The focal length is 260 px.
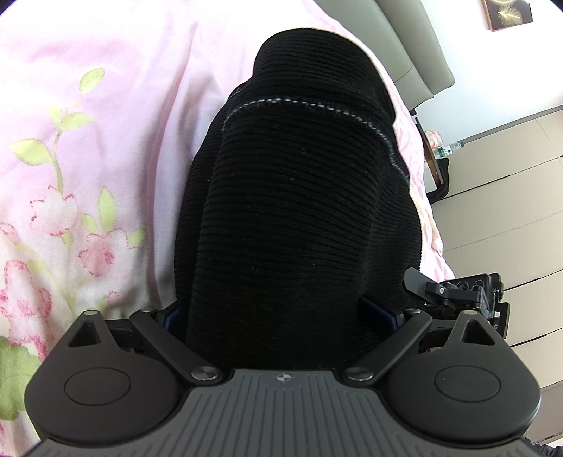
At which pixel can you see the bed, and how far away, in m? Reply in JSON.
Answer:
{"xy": [105, 123], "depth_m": 0.115}

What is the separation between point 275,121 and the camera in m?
0.09

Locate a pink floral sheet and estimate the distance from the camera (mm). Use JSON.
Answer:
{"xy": [88, 158], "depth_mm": 104}

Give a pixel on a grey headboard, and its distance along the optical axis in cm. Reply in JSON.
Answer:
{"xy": [418, 52], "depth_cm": 98.8}

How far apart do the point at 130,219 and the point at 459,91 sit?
2059 millimetres

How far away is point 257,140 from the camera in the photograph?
0.283 feet

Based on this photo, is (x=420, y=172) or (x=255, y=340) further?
(x=420, y=172)

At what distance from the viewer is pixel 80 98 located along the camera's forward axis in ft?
0.34

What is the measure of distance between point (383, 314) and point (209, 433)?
84 mm

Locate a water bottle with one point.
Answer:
(446, 150)

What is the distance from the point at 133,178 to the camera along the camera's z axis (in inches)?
4.86

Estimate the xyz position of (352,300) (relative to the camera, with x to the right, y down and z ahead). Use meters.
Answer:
(0.030, 0.027, 0.105)

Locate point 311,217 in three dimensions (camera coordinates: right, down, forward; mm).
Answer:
(11, -6, 89)

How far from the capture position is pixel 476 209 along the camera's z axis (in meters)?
1.57

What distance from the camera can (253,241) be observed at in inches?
3.40

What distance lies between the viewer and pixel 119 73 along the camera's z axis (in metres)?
0.12

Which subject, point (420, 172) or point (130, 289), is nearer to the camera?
point (130, 289)

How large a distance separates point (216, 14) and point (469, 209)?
6.698 ft

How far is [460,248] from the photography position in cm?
161.8

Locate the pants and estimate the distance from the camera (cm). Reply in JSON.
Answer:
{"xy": [296, 217], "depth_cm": 8.7}

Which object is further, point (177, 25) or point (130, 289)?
point (177, 25)

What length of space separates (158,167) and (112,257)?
0.06 meters
